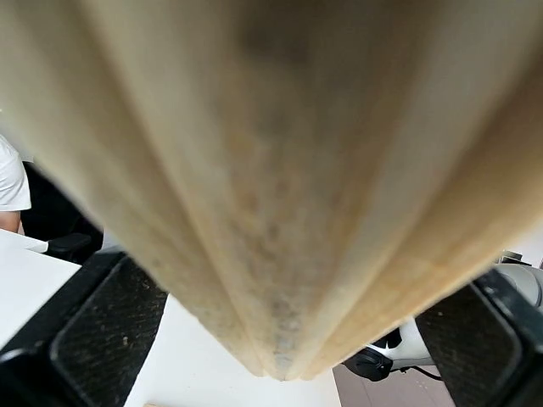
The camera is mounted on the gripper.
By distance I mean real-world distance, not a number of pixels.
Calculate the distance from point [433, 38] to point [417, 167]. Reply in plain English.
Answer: I'd say 1.3 inches.
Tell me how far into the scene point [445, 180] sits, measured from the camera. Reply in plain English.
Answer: Maybe 2.7 inches.
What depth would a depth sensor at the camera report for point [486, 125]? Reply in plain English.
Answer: About 2.8 inches.
